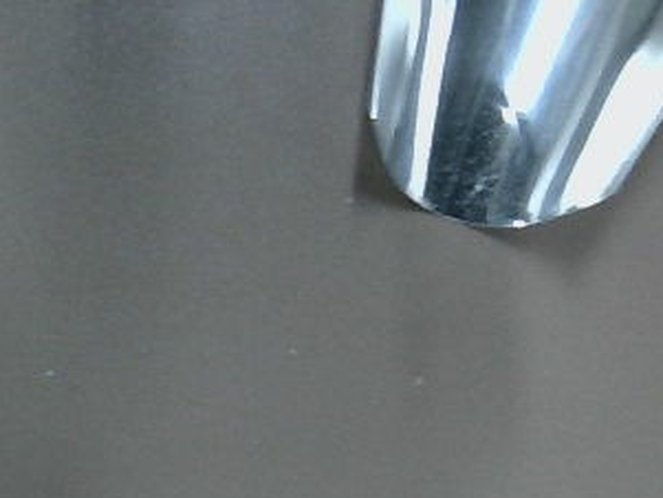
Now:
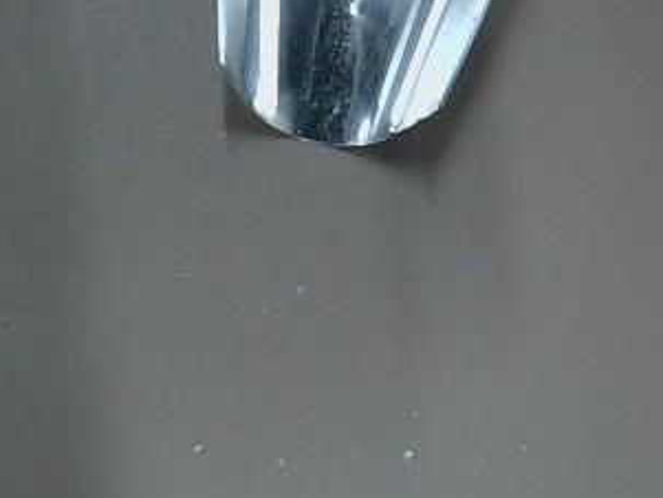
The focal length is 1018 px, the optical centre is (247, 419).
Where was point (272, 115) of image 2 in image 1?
[414, 191]
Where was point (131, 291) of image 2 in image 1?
[225, 364]
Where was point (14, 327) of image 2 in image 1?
[86, 391]
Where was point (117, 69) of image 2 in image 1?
[238, 113]
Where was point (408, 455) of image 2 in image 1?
out of view
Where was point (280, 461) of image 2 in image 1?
out of view
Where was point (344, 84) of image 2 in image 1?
[496, 159]
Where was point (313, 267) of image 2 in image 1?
[435, 358]
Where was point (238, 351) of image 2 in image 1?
[342, 444]
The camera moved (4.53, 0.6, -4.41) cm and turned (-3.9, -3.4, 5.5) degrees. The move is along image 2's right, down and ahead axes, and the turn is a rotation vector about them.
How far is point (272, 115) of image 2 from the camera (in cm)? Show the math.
Match in image 1: (414, 191)
Lens distortion: small
With the camera's turn undone = (414, 191) rotated by (3.9, 3.4, -5.5) degrees = (454, 96)
Shift in x = 454 − 272 = 182 px
Pixels from centre = 454 − 247 = 207 px
Depth = (focal length × move right − pixels from centre × move ahead) ÷ shift = (1018 × 4.53 − 207 × (-4.41)) ÷ 182 = (4611.54 − (-912.87)) ÷ 182 = 5524.41 ÷ 182 = 30.4 cm
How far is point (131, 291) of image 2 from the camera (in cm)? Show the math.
Match in image 1: (225, 364)
Lens distortion: small
With the camera's turn undone = (225, 364) rotated by (3.9, 3.4, -5.5) degrees = (277, 294)
Shift in x = 277 − 131 = 146 px
Pixels from centre = 277 − 247 = 30 px
Depth = (focal length × move right − pixels from centre × move ahead) ÷ shift = (1018 × 4.53 − 30 × (-4.41)) ÷ 146 = (4611.54 − (-132.3)) ÷ 146 = 4743.84 ÷ 146 = 32.5 cm
